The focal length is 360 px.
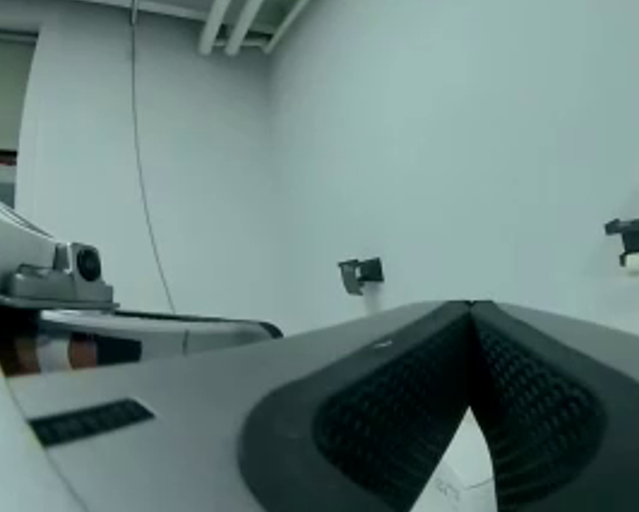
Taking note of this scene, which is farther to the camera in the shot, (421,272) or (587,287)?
(421,272)

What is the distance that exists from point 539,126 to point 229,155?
2.220m

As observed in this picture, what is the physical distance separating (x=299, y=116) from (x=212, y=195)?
2.628ft

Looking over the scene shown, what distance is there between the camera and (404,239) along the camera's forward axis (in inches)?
53.92

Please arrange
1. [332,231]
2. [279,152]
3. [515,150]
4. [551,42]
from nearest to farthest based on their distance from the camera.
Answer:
[551,42], [515,150], [332,231], [279,152]

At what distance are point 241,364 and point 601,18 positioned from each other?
930 millimetres

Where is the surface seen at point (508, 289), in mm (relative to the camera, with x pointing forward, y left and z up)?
(961, -507, -122)

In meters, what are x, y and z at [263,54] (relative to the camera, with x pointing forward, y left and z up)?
(2.704, 0.541, 1.509)

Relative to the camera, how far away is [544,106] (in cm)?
72.5

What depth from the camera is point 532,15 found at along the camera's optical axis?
0.686 metres

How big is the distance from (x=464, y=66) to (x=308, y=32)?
143.5cm

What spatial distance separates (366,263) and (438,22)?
1013 millimetres

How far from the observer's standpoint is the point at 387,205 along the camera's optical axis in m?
1.438

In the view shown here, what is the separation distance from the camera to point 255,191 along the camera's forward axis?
2.639m

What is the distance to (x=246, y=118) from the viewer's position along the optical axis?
2647 mm

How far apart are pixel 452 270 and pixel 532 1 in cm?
87.4

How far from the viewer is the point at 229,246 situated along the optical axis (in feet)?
8.413

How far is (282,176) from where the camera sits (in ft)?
8.305

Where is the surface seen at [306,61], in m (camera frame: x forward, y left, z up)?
(2.053, 0.147, 1.127)

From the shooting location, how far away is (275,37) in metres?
2.295

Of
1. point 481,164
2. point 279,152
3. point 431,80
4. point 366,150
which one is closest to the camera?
point 481,164

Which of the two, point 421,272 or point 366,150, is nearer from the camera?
point 421,272

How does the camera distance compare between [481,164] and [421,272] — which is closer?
[481,164]
